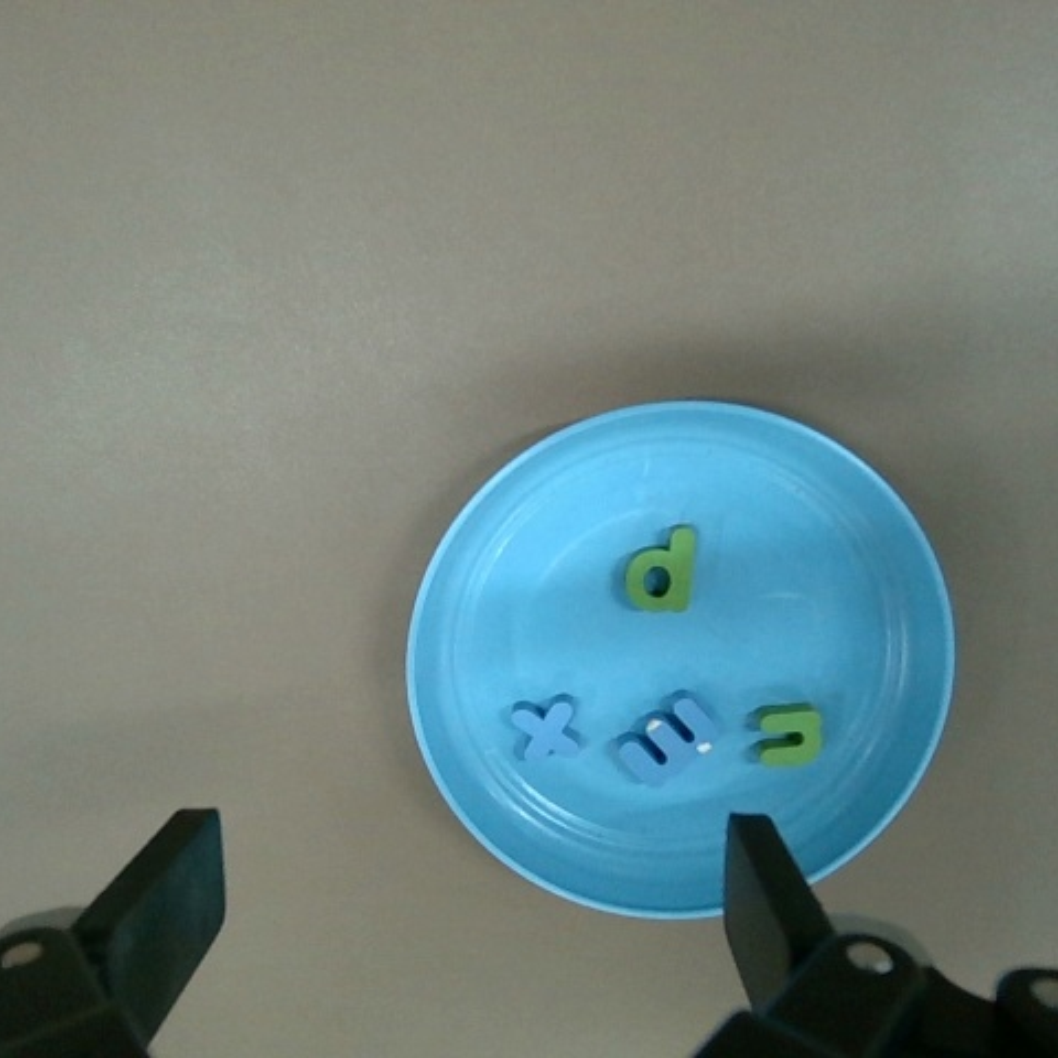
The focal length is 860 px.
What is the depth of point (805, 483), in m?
0.313
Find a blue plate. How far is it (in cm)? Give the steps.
Pixel: (684, 616)
Opposite edges: (423, 746), (937, 567)
Size in pixels = √((937 − 423)² + (746 − 567)²) = 544 px
Actual size ≈ 19.8 cm
Depth = focal length × actual size ÷ size in pixels = 860 × 19.8 ÷ 544 = 31.3 cm
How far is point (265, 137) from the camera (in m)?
0.303
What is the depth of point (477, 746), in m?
0.338
